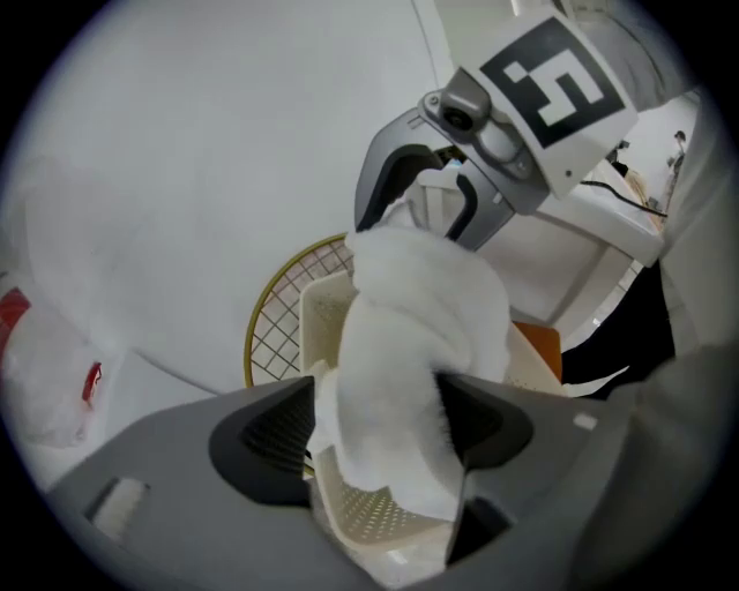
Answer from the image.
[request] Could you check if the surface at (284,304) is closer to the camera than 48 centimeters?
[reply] Yes.
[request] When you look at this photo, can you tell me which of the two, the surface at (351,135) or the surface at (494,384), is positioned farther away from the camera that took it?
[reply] The surface at (351,135).
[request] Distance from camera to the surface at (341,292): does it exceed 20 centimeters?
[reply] Yes.
